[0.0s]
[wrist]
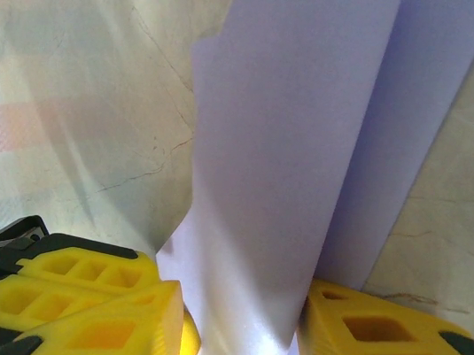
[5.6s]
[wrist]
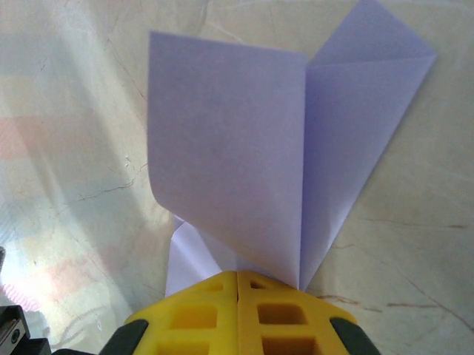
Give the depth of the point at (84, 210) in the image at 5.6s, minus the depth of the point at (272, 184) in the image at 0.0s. 3.3 inches
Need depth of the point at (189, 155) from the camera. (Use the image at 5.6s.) 3.8 inches
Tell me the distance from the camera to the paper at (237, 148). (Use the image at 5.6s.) 3.2 inches
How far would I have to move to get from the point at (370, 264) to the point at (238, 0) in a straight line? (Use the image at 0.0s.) 2.8 inches
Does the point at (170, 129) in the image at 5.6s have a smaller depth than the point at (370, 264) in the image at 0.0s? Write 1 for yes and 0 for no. 0
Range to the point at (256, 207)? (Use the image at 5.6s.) 3.2 inches
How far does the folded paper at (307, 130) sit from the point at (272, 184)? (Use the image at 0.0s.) 0.7 inches
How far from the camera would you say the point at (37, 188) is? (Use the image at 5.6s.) 8.8 inches
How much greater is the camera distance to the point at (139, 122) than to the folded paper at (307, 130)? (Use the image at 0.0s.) 2.3 inches
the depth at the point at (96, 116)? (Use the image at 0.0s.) 6.5 inches
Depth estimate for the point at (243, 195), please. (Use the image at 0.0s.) 3.6 inches
